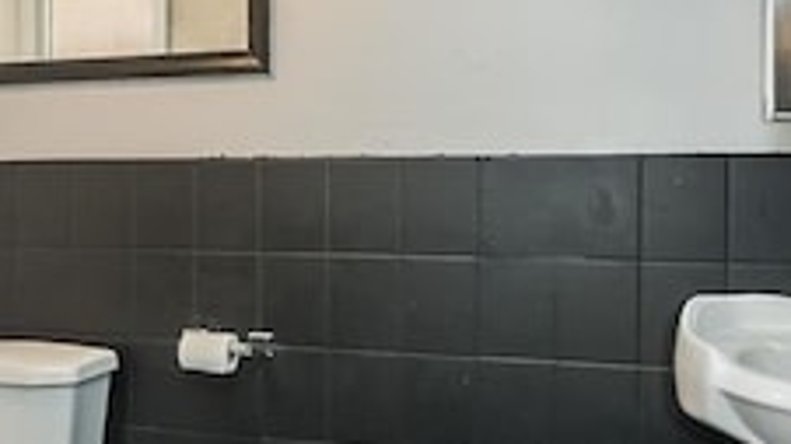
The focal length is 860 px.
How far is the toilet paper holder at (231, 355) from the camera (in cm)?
179.7
